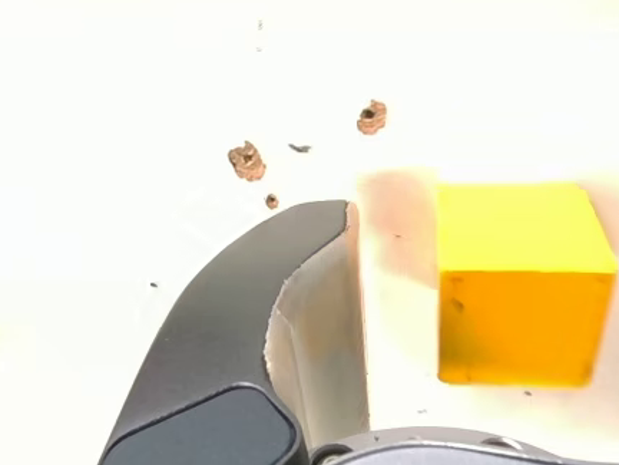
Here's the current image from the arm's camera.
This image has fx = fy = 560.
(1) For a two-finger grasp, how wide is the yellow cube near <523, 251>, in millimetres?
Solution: About 39 mm.
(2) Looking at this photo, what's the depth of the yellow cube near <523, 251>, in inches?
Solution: About 5.2 in.
